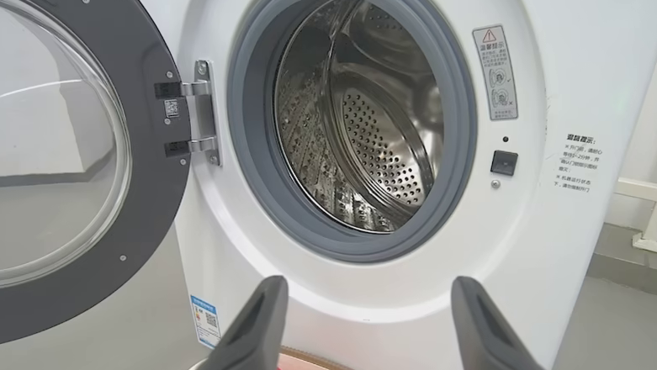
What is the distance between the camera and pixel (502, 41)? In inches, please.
15.0 inches.
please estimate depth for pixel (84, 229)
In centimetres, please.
Its depth is about 51.7 centimetres.
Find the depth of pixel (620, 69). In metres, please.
Its depth is about 0.319 metres.
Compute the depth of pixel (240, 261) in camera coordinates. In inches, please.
Looks like 25.2 inches.
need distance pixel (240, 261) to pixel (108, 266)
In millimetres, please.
It comes to 177 millimetres.
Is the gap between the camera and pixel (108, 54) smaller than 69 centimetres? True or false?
true
